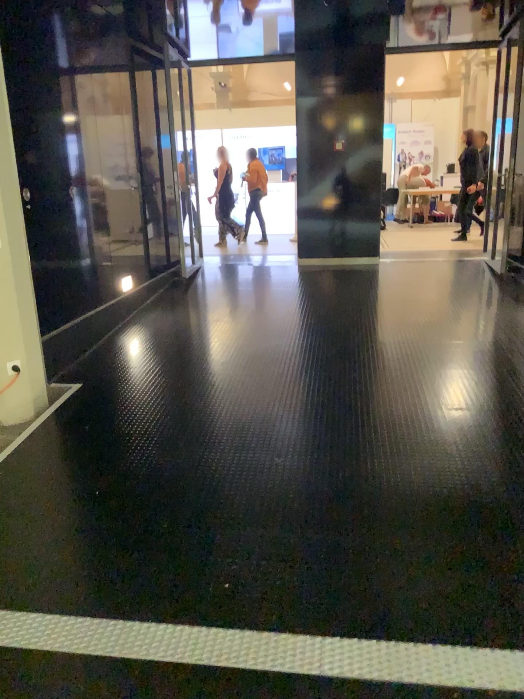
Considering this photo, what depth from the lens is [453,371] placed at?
410 centimetres

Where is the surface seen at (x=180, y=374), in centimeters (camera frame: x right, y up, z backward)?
(-61, -20, -427)

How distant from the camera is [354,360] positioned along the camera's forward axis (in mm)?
4352

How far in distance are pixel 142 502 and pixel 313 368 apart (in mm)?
1870

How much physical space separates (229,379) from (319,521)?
1.74 meters

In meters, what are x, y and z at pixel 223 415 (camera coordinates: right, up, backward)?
(-0.24, -0.42, -3.58)

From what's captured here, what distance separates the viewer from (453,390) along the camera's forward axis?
3.80 meters

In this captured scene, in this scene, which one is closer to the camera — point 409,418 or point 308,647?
point 308,647

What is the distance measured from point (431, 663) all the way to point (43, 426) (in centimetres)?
255

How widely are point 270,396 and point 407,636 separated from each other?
2.03m

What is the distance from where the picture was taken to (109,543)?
2455 mm

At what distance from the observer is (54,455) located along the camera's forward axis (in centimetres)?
314

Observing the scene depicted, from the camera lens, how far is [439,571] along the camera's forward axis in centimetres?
223

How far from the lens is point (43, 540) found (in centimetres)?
248

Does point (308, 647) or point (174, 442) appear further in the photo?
point (174, 442)

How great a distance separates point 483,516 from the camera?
2.53 meters

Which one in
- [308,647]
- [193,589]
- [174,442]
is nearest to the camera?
[308,647]

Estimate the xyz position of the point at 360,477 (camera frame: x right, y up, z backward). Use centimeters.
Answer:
(48, -64, -286)

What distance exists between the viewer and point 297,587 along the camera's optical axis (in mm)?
2172

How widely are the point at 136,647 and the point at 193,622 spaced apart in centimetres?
20

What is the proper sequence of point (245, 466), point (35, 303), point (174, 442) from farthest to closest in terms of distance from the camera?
point (35, 303)
point (174, 442)
point (245, 466)

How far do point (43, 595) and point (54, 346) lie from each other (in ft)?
9.17
